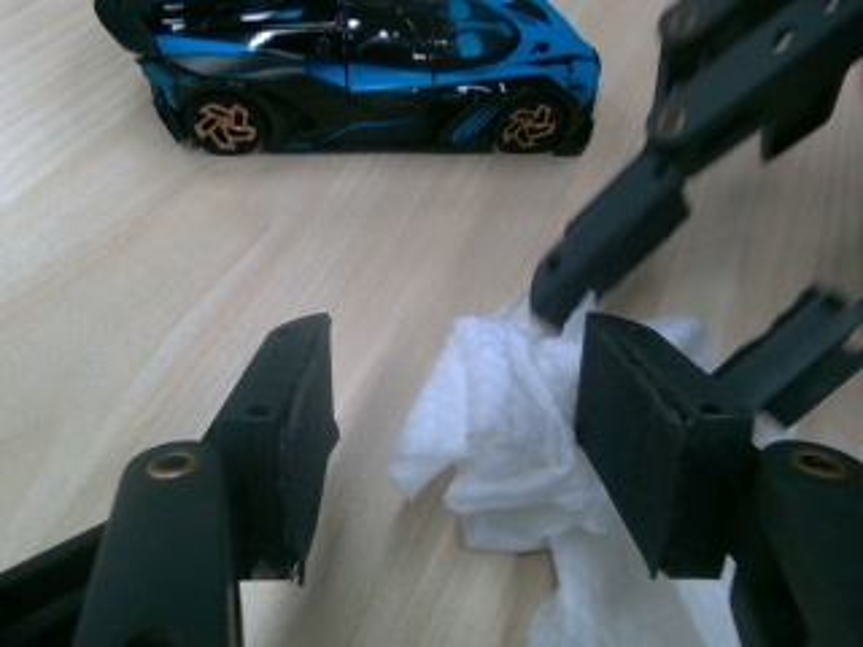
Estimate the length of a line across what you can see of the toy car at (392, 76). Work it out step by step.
Actual size: about 12.7 cm
Edges: (146, 75), (596, 78)
Size in pixels = sqrt((596 - 146)^2 + (78 - 75)^2) = 450 px
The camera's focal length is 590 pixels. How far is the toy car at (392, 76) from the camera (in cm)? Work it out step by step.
Distance = focal length * actual size / size in pixels = 590 * 12.7 / 450 = 16.7 cm
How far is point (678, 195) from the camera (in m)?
0.123
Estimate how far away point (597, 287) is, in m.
0.131
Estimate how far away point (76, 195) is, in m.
0.157
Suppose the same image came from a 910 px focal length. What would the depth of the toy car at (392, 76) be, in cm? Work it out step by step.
Distance = focal length * actual size / size in pixels = 910 * 12.7 / 450 = 25.7 cm
